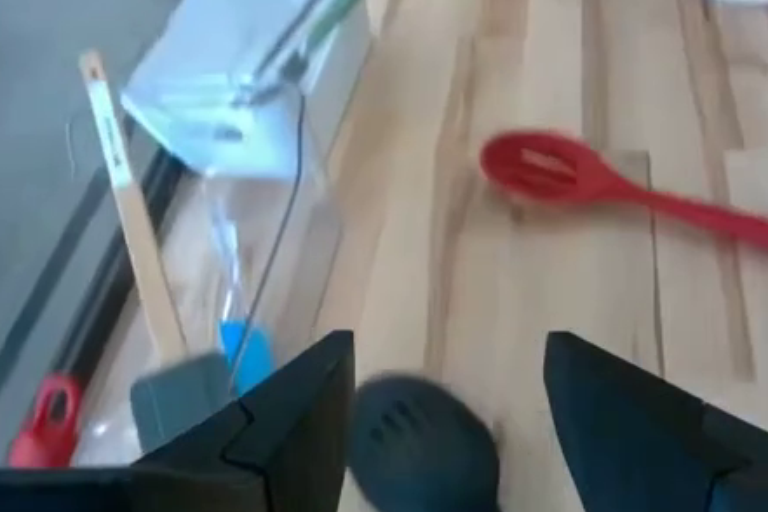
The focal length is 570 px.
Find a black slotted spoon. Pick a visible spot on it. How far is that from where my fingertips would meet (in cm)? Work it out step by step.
Where the fingertips would meet: at (452, 354), depth ~ 11.0 cm
Black slotted spoon: at (424, 460), depth ~ 27.5 cm
Ahead = object depth - fingertip depth = 27.5 - 11.0 = 16.5 cm
Right of the fingertips ~ 0.1 cm
Down from the fingertips ~ 8.1 cm
Distance = sqrt(ahead**2 + right**2 + down**2) = sqrt(16.5**2 + 0.1**2 + 8.1**2) = 18.4 cm
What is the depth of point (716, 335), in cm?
30.0
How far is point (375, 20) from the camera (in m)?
0.518
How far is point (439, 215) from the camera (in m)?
0.386
